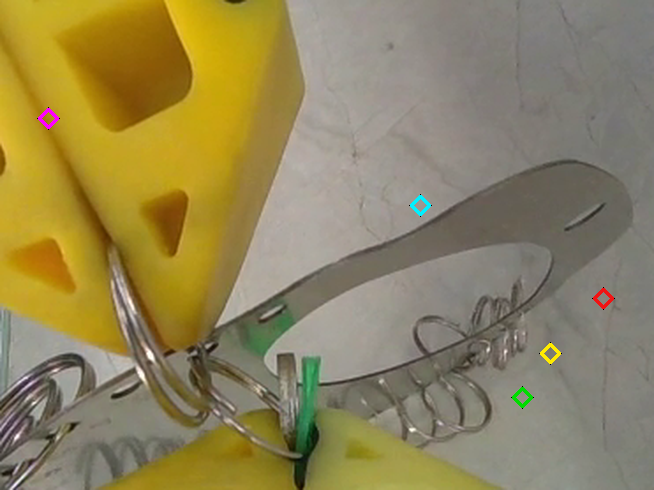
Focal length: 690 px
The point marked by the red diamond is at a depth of 0.24 m.
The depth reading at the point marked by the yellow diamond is 0.23 m.
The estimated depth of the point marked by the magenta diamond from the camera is 0.06 m.
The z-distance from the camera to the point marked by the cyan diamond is 0.26 m.
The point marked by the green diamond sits 0.23 m from the camera.
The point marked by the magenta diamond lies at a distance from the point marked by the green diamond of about 0.20 m.
